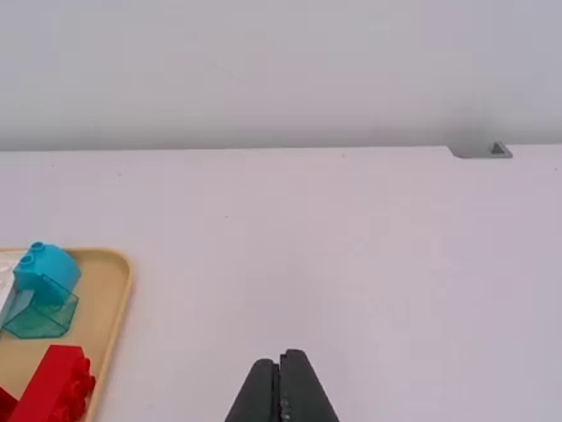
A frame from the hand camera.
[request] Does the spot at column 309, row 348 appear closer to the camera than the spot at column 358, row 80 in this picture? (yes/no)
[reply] Yes
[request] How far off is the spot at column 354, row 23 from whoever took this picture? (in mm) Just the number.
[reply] 520
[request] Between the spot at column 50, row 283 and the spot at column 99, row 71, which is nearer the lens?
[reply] spot at column 50, row 283
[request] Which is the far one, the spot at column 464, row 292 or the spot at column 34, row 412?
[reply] spot at column 464, row 292
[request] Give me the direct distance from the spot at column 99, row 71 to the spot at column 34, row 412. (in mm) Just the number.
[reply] 387
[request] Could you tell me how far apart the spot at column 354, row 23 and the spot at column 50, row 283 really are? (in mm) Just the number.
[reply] 382
